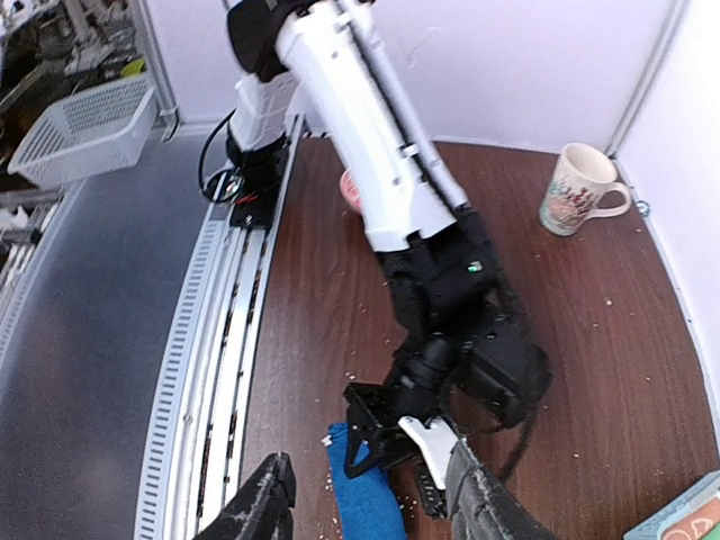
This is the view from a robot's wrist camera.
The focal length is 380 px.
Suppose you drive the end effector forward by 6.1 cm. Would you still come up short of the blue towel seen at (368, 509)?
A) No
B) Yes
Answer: B)
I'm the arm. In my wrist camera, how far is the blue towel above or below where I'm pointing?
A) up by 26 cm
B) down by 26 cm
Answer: B)
